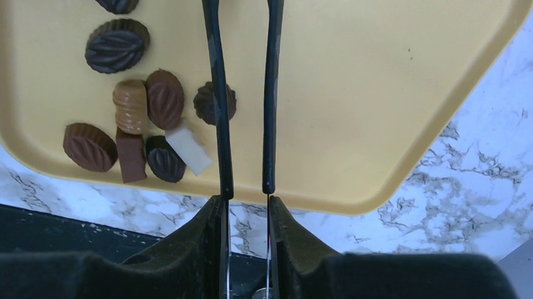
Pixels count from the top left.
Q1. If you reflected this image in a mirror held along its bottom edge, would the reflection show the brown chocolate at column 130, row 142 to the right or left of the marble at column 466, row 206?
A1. left

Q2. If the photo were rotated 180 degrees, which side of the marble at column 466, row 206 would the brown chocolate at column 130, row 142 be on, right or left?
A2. right

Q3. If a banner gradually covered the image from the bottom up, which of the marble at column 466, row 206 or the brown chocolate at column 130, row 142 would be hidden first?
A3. the marble

